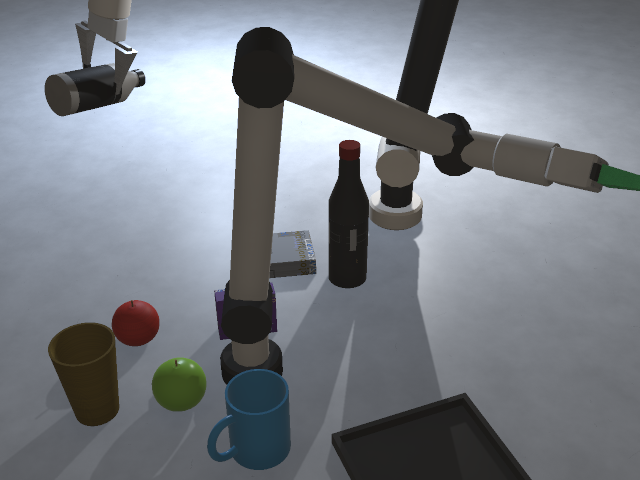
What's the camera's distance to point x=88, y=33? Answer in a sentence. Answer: The estimated depth of point x=88, y=33 from the camera is 126.0 cm.
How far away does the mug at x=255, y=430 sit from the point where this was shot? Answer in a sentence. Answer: Measured from the camera, the mug at x=255, y=430 is 87.1 cm away.
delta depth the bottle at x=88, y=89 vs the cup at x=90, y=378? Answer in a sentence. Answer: The depth of the bottle at x=88, y=89 minus the depth of the cup at x=90, y=378 comes out to 32.4 cm.
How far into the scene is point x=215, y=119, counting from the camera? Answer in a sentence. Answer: The picture puts point x=215, y=119 at a depth of 169.1 cm.
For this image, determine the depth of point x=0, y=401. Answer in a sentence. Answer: Point x=0, y=401 lies at roughly 100.2 cm from the camera.
